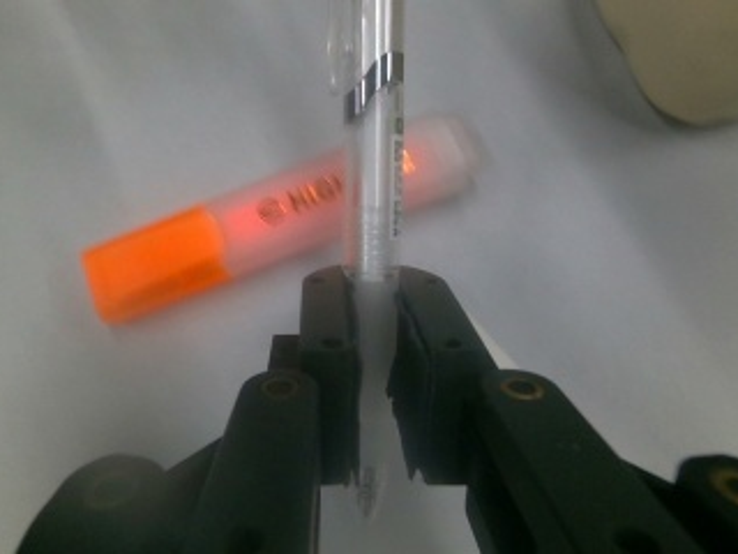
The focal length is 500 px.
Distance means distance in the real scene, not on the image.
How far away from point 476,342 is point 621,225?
10.2 centimetres

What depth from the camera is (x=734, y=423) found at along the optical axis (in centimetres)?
14.7

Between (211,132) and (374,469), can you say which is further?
(211,132)

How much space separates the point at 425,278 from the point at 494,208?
2.78 inches

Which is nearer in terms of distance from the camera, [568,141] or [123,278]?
[123,278]

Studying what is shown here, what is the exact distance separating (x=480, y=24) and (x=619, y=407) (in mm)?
127

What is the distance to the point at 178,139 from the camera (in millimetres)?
161

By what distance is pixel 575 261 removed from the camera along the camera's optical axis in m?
0.15

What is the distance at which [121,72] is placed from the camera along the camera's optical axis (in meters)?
0.17

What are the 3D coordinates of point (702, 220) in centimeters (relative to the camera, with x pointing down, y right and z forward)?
(-1.7, 9.9, 15.8)

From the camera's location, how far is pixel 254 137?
0.531 ft

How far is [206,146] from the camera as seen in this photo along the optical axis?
0.528 feet

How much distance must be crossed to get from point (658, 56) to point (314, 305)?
0.13 m

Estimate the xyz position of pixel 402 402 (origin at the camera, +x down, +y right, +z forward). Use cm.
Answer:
(2.2, 0.6, 8.7)

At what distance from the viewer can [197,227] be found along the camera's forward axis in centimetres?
14.1

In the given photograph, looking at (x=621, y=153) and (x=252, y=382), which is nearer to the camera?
(x=252, y=382)

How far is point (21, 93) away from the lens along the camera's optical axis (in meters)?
0.16
